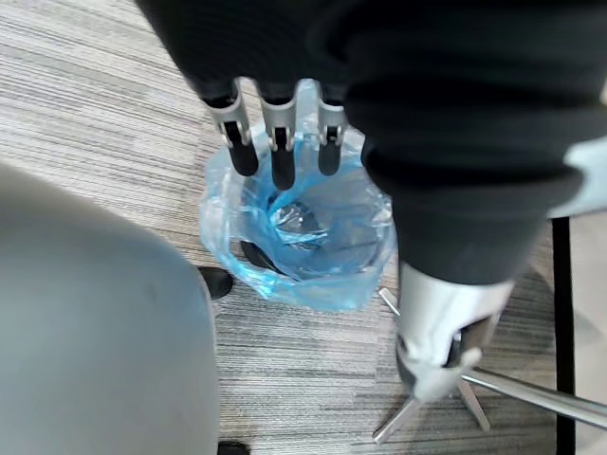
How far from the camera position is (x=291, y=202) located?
594 mm

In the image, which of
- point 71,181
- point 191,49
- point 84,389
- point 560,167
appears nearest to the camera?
point 560,167

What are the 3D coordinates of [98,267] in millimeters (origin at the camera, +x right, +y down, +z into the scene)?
(-93, 15, 125)

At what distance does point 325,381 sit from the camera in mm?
618

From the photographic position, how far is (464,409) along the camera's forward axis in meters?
0.712

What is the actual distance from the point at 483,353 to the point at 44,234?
90.9 cm

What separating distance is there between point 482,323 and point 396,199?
0.041 metres

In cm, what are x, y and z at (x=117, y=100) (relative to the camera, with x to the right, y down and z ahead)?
(-37.8, -25.9, 55.7)

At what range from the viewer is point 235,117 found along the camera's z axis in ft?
0.447

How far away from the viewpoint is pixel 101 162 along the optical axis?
0.531 meters

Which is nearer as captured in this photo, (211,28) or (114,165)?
(211,28)

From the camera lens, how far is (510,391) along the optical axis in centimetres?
52.6

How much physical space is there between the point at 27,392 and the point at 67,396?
13 mm

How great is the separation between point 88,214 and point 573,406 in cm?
60.9

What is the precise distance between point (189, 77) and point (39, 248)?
88 millimetres

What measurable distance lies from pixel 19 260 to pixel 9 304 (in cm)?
1.7

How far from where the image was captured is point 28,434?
82mm

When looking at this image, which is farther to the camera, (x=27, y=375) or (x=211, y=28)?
(x=27, y=375)

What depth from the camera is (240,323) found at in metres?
0.575

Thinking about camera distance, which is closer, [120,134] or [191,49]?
[191,49]

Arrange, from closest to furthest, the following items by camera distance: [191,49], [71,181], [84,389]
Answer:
[191,49] < [84,389] < [71,181]

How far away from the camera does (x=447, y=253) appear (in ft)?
0.199

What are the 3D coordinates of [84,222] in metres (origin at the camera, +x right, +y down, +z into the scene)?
(-0.107, -0.006, 0.135)
